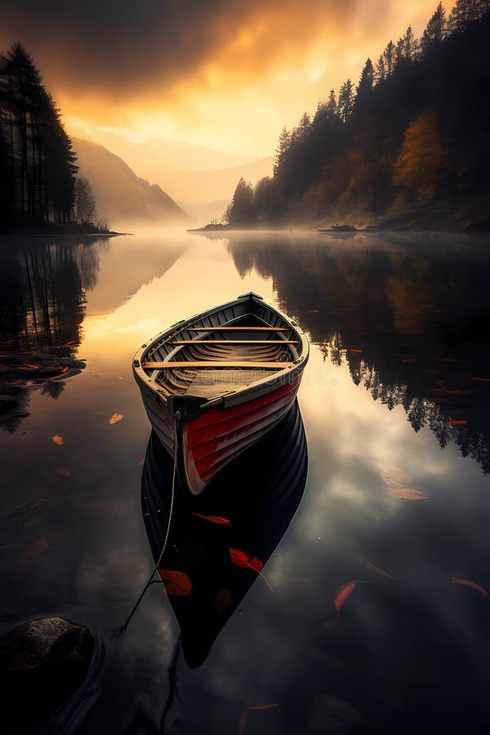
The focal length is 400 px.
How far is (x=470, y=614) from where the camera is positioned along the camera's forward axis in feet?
10.7

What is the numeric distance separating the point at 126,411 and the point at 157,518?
119 inches

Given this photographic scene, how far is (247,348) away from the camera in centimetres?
852

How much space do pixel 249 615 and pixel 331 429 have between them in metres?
3.73

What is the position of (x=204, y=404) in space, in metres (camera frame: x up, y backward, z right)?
(-0.35, -3.79, -0.39)

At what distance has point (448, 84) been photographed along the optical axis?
64.8 metres

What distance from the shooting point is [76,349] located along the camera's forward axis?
10.5 meters

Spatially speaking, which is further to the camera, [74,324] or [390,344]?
[74,324]

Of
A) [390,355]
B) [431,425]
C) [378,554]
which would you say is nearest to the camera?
[378,554]

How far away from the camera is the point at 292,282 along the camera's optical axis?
22969mm

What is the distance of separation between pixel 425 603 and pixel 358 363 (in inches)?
266

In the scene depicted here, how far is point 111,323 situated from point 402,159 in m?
65.3

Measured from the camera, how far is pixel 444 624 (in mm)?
3178

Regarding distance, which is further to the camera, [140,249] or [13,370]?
[140,249]

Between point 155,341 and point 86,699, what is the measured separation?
5.09m

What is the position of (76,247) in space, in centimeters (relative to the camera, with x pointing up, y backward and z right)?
(1505, -4959, -2107)

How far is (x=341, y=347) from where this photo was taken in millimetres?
11023

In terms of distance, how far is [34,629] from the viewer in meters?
2.87

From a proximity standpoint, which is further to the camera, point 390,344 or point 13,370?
point 390,344

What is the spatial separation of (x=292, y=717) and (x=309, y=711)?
11 centimetres

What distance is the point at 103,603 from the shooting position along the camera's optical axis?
334cm

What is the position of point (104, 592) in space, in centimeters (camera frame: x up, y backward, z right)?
(-195, -344, -121)

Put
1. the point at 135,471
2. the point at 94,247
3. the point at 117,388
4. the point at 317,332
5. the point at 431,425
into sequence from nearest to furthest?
the point at 135,471, the point at 431,425, the point at 117,388, the point at 317,332, the point at 94,247
